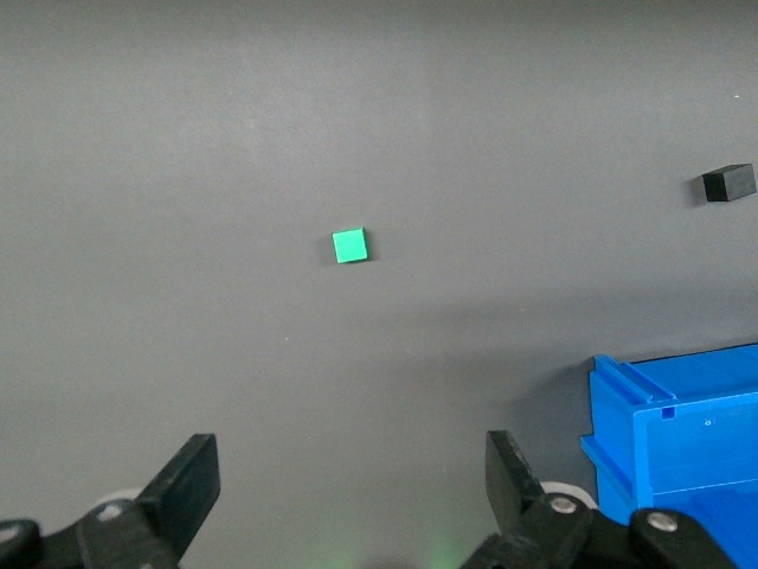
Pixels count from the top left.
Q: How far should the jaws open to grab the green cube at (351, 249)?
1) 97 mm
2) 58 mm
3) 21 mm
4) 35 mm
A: 4) 35 mm
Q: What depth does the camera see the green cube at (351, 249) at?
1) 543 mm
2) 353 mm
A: 1) 543 mm
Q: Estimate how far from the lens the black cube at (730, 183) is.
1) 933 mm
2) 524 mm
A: 2) 524 mm
